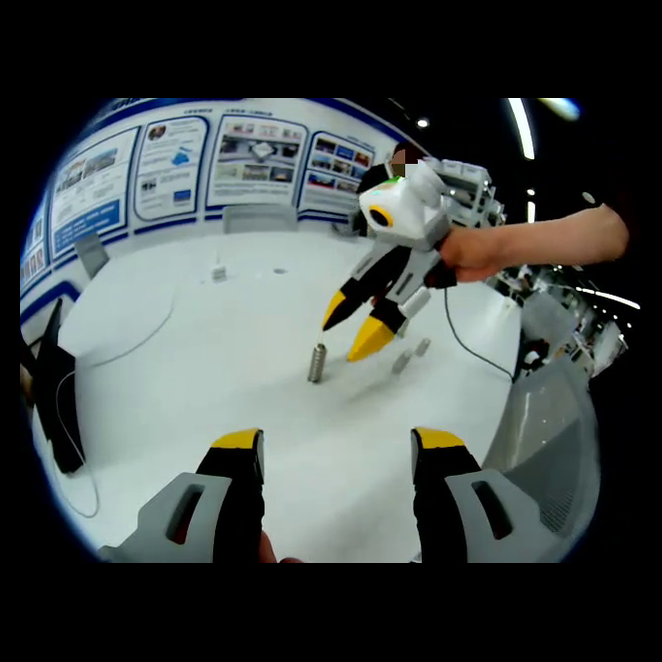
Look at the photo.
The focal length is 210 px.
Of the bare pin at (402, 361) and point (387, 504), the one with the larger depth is the bare pin at (402, 361).
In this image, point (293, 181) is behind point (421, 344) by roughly 54 inches.
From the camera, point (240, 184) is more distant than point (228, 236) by 26 inches.
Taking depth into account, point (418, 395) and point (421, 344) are 5 inches apart.
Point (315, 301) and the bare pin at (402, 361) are 8 inches apart.
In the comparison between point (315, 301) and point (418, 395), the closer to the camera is point (418, 395).
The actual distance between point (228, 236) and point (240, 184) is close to 49 inches.
